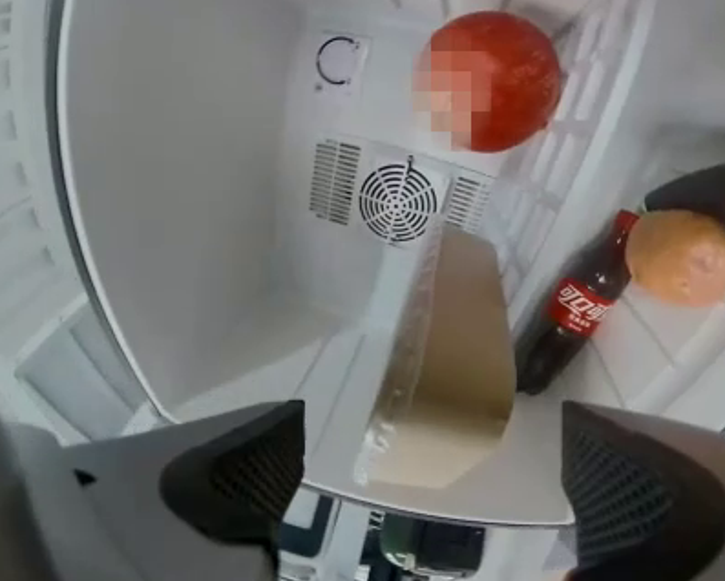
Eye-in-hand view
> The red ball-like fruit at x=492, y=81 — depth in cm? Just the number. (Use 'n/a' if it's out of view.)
10
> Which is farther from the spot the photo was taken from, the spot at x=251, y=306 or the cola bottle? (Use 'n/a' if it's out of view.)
spot at x=251, y=306
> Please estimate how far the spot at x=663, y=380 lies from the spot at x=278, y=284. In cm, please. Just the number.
43
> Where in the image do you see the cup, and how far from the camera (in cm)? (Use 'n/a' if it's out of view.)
n/a
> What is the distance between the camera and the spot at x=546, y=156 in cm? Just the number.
12
